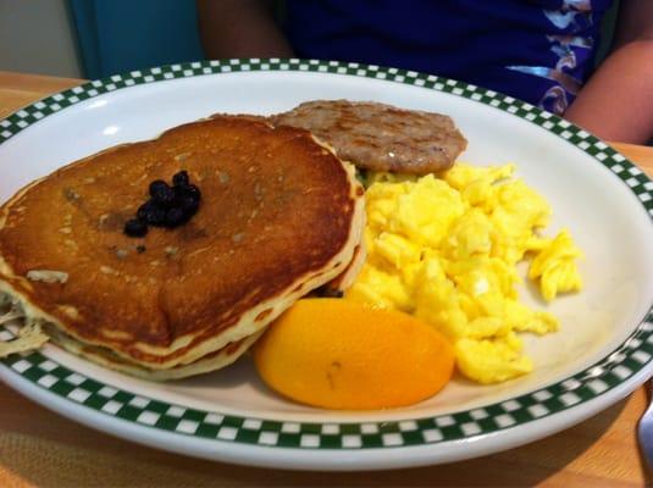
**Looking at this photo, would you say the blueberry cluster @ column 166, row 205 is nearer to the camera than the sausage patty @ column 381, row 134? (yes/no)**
yes

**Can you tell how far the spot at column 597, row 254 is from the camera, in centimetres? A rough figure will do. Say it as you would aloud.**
forty-nine centimetres

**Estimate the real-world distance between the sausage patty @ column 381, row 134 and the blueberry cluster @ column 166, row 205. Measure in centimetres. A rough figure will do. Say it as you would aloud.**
twelve centimetres

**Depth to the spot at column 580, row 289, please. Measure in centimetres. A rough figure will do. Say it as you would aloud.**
forty-seven centimetres

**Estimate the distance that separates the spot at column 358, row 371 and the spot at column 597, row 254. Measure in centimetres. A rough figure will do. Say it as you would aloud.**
fifteen centimetres

